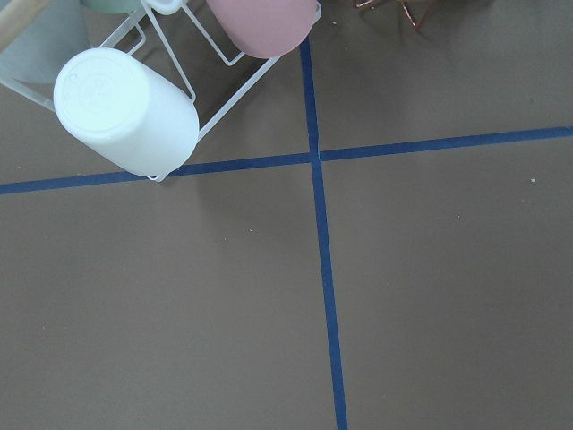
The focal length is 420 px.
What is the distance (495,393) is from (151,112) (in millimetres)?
377

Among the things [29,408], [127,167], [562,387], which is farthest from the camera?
[29,408]

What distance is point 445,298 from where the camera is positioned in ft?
1.270

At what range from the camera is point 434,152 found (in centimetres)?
39.2

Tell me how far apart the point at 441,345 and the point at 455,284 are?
0.058 m

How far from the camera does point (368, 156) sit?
39.6cm

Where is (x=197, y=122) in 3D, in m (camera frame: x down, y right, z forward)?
(-0.072, -0.068, 0.317)

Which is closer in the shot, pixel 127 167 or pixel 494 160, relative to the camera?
pixel 127 167

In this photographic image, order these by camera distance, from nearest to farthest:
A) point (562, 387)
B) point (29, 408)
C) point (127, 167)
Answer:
point (127, 167) < point (562, 387) < point (29, 408)

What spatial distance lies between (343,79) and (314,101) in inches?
1.37

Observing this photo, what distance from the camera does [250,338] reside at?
39.5 centimetres

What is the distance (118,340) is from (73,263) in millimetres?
87

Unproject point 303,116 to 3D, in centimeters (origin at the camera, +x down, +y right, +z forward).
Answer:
(-9.7, 1.6, 40.0)

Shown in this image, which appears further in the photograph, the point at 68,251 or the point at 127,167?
the point at 68,251

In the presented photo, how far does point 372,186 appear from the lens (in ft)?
1.294

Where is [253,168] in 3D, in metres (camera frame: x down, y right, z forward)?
(-0.047, -0.032, 0.401)

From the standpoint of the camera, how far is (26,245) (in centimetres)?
40.9

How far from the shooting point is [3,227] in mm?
411

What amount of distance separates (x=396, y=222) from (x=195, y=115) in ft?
0.673

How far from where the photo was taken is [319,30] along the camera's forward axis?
15.85 inches

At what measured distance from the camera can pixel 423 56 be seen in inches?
15.60

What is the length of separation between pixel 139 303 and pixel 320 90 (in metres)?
0.269

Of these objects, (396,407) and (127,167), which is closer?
(127,167)
